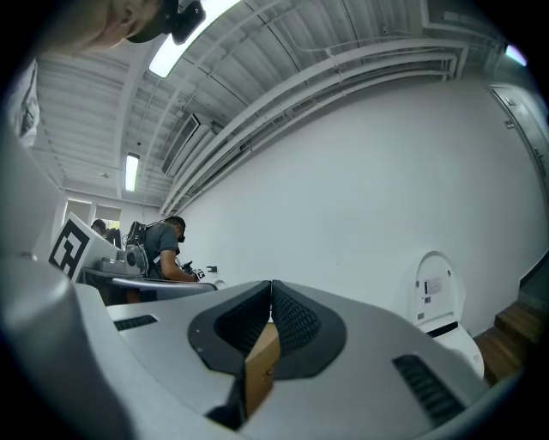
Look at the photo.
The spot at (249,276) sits 1.46 m from the camera.
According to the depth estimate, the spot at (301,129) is 1.32 m from the camera.
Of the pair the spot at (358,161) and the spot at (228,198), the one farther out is the spot at (228,198).
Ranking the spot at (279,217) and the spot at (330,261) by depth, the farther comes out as the spot at (279,217).
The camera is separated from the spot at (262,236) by 1.42 m.
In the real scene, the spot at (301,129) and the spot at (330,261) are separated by 1.45 m, point to point.
